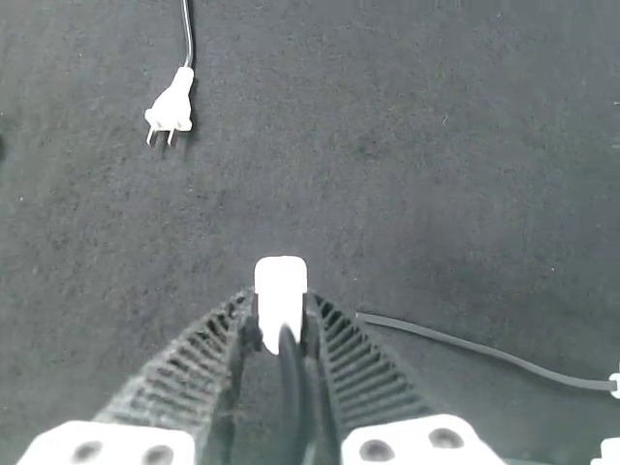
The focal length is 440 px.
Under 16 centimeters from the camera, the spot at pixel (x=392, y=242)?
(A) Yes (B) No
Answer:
(B) No
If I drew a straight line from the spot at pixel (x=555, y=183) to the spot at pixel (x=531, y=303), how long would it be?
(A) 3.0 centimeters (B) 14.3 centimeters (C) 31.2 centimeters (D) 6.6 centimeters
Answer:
(D) 6.6 centimeters
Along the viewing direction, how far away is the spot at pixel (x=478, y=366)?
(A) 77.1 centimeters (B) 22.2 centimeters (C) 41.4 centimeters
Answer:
(B) 22.2 centimeters
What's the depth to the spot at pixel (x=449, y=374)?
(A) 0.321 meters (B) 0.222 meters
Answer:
(B) 0.222 meters
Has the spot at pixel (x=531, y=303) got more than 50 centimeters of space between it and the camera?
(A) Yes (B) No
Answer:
(B) No
